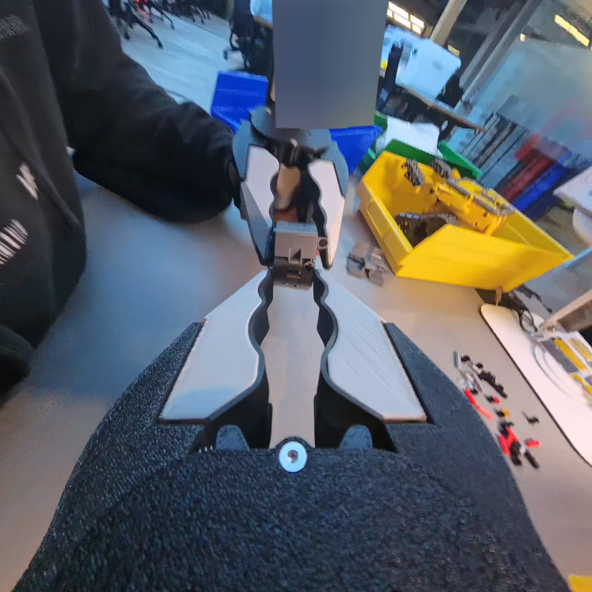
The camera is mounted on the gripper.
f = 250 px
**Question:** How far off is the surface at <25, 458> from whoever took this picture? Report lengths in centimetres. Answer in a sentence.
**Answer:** The z-distance from the camera to the surface at <25, 458> is 13.7 cm.

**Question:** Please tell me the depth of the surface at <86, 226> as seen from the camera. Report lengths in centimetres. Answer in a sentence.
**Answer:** The surface at <86, 226> has a depth from the camera of 25.0 cm.

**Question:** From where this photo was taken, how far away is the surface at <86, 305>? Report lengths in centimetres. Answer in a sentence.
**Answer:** The distance between the lens and the surface at <86, 305> is 20.0 cm.

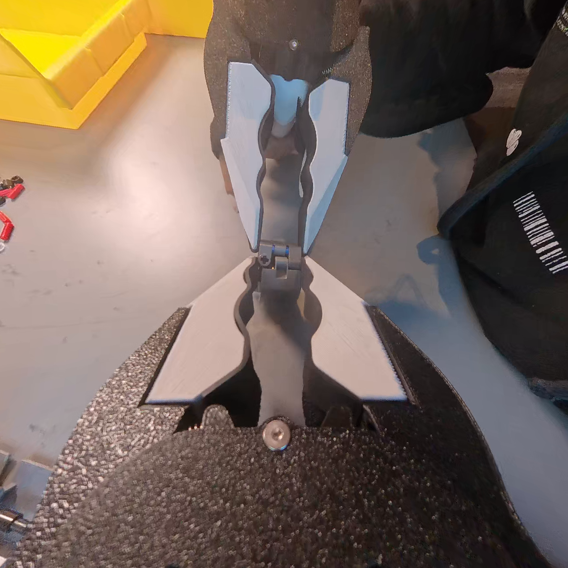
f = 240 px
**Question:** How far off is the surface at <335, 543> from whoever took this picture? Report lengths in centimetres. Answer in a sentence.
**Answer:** The z-distance from the camera to the surface at <335, 543> is 3.9 cm.

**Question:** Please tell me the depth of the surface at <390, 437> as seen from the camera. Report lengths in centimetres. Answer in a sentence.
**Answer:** The surface at <390, 437> has a depth from the camera of 5.5 cm.

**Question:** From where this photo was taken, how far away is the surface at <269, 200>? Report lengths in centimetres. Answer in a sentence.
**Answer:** The distance between the lens and the surface at <269, 200> is 22.5 cm.

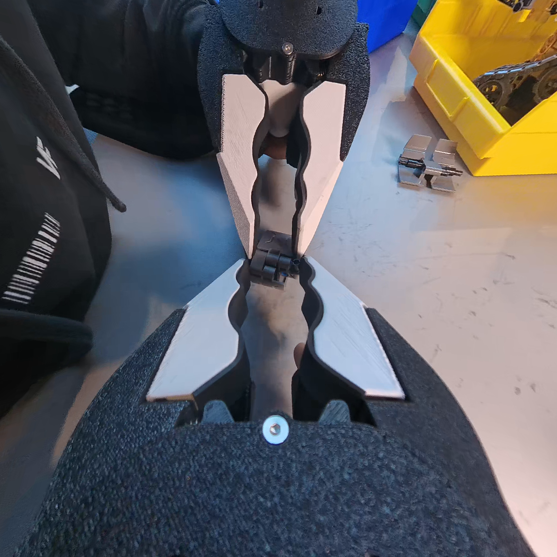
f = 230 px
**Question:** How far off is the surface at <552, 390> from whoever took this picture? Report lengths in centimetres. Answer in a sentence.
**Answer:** The z-distance from the camera to the surface at <552, 390> is 15.8 cm.

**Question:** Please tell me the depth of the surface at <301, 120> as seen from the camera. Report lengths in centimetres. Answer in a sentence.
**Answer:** The surface at <301, 120> has a depth from the camera of 13.1 cm.

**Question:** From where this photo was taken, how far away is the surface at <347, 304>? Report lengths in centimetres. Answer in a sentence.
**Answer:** The distance between the lens and the surface at <347, 304> is 9.4 cm.

